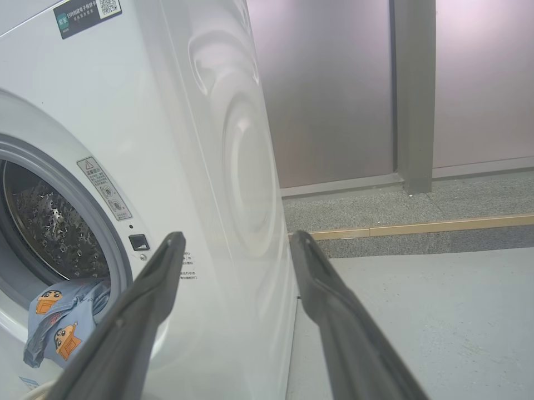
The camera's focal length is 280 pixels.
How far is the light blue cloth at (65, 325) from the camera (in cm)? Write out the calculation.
Physical size ~ 14.4 cm
Opposite edges: (61, 366), (71, 280)
Size in pixels = sqrt((71 - 61)**2 + (366 - 280)**2) = 87 px
Depth = focal length * physical size / size in pixels = 280 * 14.4 / 87 = 46.3 cm
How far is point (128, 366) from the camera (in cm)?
6.4
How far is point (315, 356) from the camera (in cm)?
65.2
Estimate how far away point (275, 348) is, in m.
0.52
